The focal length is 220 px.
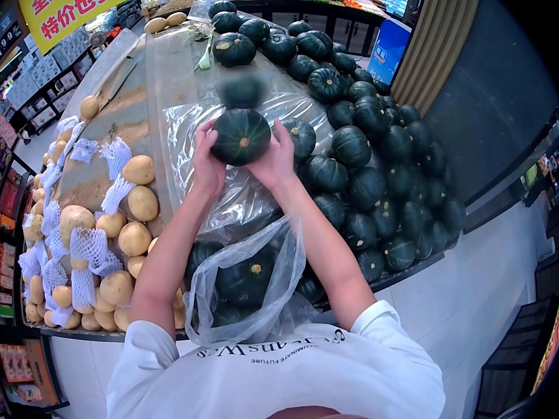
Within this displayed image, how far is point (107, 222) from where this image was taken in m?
0.338

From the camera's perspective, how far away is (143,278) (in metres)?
0.280

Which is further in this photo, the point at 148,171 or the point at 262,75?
the point at 262,75

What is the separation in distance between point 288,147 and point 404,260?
38.1cm

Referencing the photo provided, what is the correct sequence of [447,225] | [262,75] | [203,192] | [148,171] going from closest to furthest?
[203,192] < [148,171] < [262,75] < [447,225]

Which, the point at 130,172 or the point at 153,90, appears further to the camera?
the point at 153,90

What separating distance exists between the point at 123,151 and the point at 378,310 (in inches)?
22.63

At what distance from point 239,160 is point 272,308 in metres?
0.242

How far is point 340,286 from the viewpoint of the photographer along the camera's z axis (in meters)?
0.329

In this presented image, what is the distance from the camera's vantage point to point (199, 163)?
300 millimetres

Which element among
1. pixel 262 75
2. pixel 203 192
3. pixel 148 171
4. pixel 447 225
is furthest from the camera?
pixel 447 225

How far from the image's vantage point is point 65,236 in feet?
0.921

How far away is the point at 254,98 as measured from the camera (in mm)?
416

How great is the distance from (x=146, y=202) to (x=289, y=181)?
28.4 cm

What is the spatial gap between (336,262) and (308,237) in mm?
63

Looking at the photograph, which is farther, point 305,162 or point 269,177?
point 305,162

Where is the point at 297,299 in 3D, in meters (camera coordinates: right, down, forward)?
(0.037, 0.170, 0.386)

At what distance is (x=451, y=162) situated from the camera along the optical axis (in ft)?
1.741

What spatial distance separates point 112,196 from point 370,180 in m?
0.524

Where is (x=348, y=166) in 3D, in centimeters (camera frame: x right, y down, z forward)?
(14.6, -9.0, 42.6)

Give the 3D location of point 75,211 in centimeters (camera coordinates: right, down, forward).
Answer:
(-42.9, -0.3, 30.3)

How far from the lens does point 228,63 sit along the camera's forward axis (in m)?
0.420

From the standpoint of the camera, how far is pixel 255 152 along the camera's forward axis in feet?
1.151
